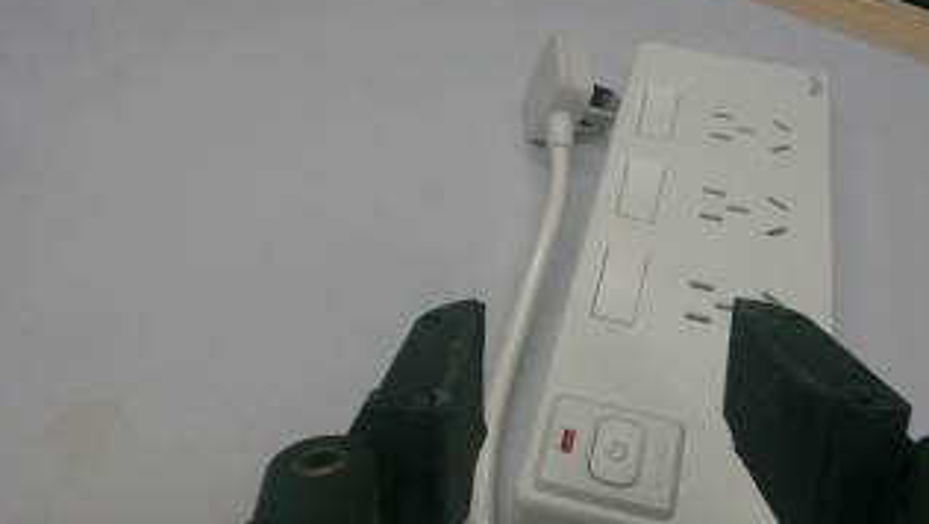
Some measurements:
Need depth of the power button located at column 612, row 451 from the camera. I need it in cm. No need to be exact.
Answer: 17
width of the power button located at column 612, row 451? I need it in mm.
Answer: 13
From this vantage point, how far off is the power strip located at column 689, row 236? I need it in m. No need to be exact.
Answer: 0.22
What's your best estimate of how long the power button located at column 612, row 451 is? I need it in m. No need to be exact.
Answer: 0.02
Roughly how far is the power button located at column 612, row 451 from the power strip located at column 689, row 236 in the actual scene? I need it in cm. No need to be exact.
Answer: 9
